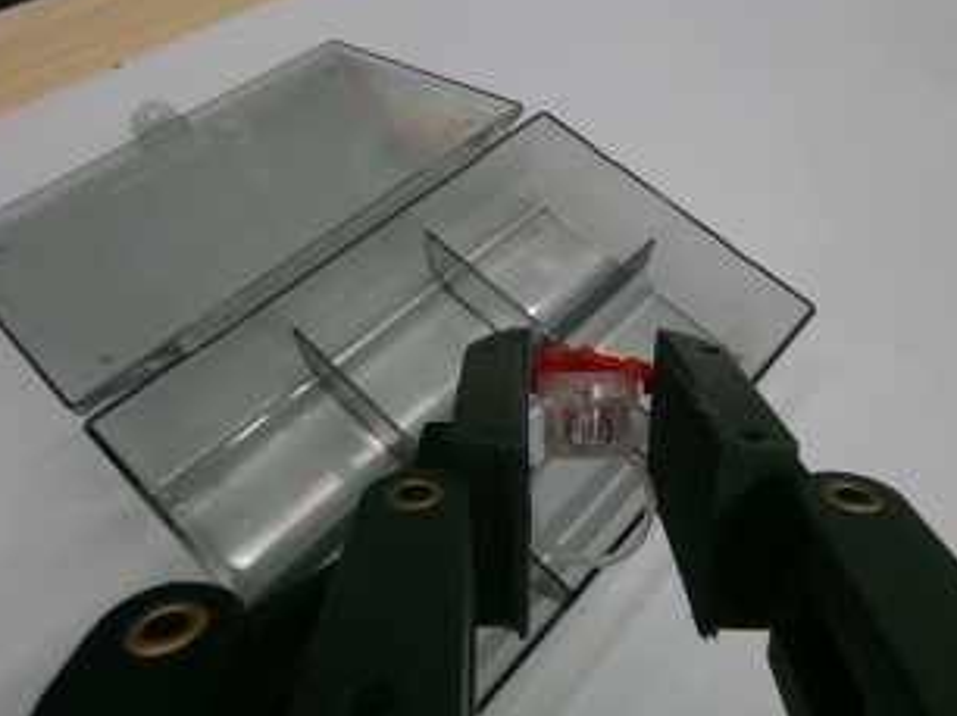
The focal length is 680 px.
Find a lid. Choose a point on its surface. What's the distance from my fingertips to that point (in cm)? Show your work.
Where the fingertips would meet: pixel (589, 389), depth ≈ 11.4 cm
Lid: pixel (132, 257), depth ≈ 23.0 cm
Forward = object depth - fingertip depth = 23.0 - 11.4 = 11.6 cm
Right of the fingertips ≈ -14.6 cm
Down from the fingertips ≈ -3.7 cm
Total distance = sqrt(forward^2 + right^2 + down^2) = sqrt(11.6^2 + (-14.6)^2 + (-3.7)^2) = 19.0 cm
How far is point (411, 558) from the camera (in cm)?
6.1
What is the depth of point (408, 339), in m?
0.248
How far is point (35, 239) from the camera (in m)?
0.239
